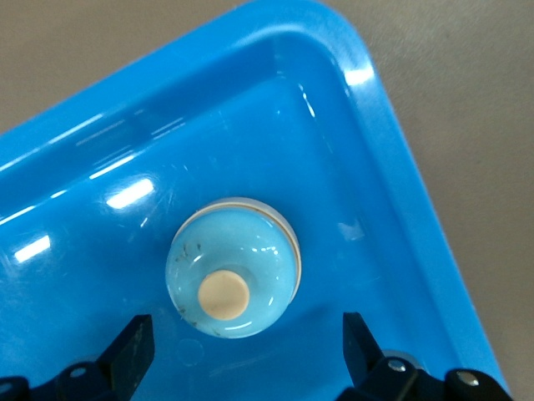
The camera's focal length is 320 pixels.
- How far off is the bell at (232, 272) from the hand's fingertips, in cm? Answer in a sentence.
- The bell at (232, 272) sits 4.8 cm from the gripper's fingertips.
